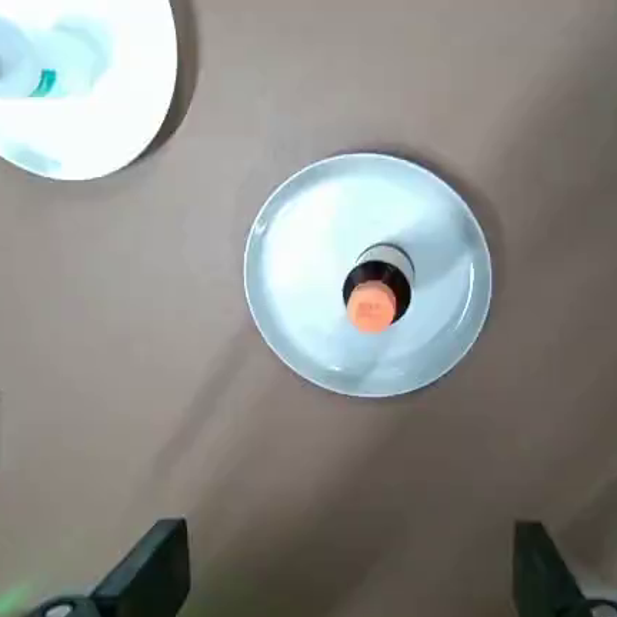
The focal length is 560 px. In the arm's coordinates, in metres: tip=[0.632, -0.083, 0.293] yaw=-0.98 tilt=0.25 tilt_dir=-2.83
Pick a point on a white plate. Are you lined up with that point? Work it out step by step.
White plate: at (347, 203)
Going straight down, the gripper lands at: (397, 319)
Error right in the picture ≈ -0.041 m
Error up in the picture ≈ 0.060 m
Picture right, in the arm's axes = (cos(yaw), sin(yaw)) = (cos(-0.98), sin(-0.98)) = (0.557, -0.830)
Picture up, in the arm's axes = (-sin(yaw), cos(yaw)) = (0.830, 0.557)
Move = error right × picture right + error up × picture up = -0.041 × (0.557, -0.830) + 0.060 × (0.830, 0.557) = (0.027, 0.067) m
New position = tip + move = (0.632, -0.083) + (0.027, 0.067) = (0.659, -0.016) m
Distance to move = √(0.027² + 0.067²) = 0.072 m
Lined up (within 0.02 m)? 0.072 ≥ 0.02, so no
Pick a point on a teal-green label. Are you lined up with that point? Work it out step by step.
Teal-green label: at (49, 77)
Going straight down, the gripper lands at: (397, 319)
Error right in the picture ≈ -0.225 m
Error up in the picture ≈ 0.144 m
Picture right, in the arm's axes = (cos(yaw), sin(yaw)) = (cos(-0.98), sin(-0.98)) = (0.557, -0.830)
Picture up, in the arm's axes = (-sin(yaw), cos(yaw)) = (0.830, 0.557)
Move = error right × picture right + error up × picture up = -0.225 × (0.557, -0.830) + 0.144 × (0.830, 0.557) = (-0.006, 0.267) m
New position = tip + move = (0.632, -0.083) + (-0.006, 0.267) = (0.626, 0.184) m
Distance to move = √((-0.006)² + 0.267²) = 0.267 m
Lined up (within 0.02 m)? 0.267 ≥ 0.02, so no
